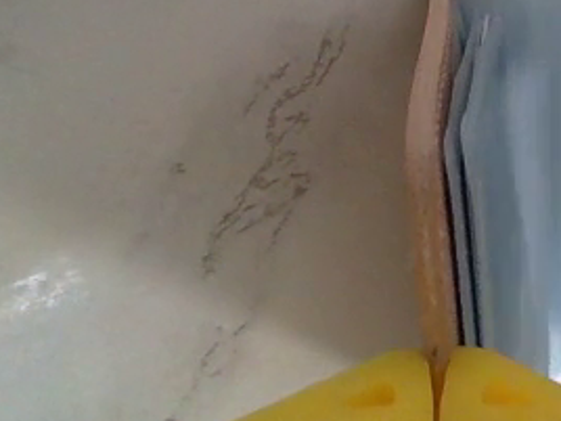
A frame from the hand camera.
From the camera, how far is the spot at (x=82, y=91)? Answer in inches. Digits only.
4.3

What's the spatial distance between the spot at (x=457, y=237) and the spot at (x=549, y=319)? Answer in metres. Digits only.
0.022

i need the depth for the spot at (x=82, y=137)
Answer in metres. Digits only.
0.110

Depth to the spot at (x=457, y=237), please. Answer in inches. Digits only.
4.6

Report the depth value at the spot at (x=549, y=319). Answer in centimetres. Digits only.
12.4

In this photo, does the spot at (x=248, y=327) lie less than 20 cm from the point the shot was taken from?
yes

